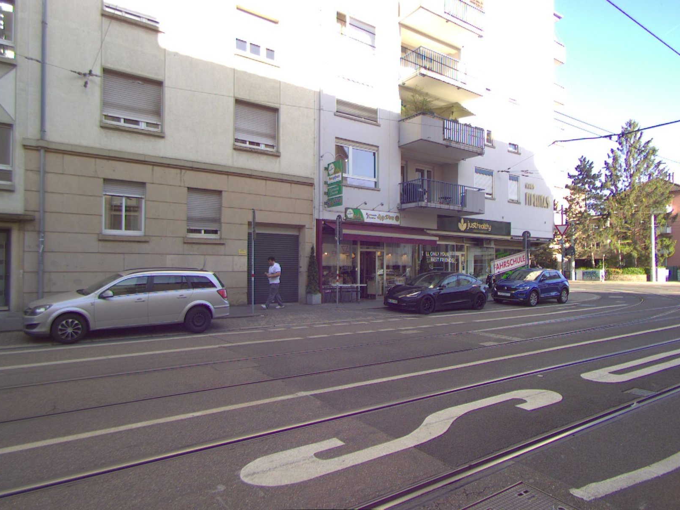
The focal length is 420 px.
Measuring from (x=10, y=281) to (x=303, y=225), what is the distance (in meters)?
9.36

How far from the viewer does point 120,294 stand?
9.21 metres

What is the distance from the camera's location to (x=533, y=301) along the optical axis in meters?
18.2

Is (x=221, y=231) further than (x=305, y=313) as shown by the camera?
Yes

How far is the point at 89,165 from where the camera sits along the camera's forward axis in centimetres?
1224

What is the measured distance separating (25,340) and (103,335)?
1.40 meters

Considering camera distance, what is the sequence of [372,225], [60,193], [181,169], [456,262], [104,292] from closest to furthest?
[104,292] → [60,193] → [181,169] → [372,225] → [456,262]

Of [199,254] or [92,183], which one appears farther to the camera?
[199,254]

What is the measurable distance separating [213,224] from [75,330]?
649 cm

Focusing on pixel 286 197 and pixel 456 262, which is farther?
pixel 456 262

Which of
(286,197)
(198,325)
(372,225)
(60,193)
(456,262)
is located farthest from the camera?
(456,262)

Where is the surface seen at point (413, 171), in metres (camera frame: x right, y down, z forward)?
(3.78, -4.12, 21.64)

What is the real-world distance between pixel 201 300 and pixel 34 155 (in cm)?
644

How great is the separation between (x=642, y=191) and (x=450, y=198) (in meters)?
45.8

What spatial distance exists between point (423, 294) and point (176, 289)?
855 centimetres

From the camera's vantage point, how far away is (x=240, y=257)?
14.9 m

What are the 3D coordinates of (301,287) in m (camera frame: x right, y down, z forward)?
(-1.53, 1.24, 16.39)

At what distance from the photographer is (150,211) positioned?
13.2m

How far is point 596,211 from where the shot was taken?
2361 inches

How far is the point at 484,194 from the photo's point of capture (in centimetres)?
2285

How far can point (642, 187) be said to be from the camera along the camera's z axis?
6281 cm

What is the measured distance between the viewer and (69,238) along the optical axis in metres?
12.0

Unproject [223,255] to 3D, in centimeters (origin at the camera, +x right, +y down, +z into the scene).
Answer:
(-407, 1, 1454)
